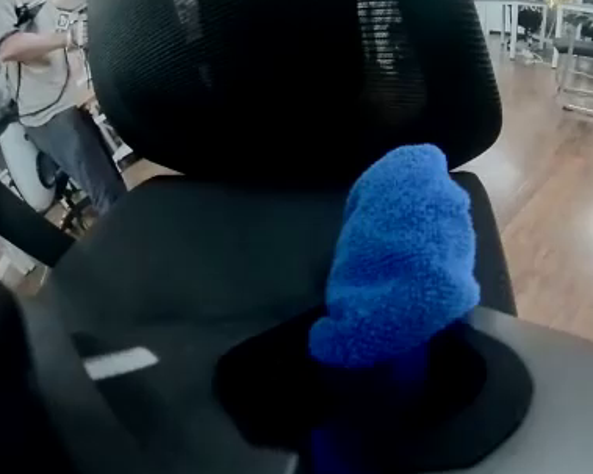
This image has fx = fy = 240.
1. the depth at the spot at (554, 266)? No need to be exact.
0.45 meters
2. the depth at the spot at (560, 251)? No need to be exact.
0.46 meters
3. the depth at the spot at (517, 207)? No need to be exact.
0.62 meters
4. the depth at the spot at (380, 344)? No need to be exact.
0.07 meters
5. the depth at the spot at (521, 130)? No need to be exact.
0.82 meters
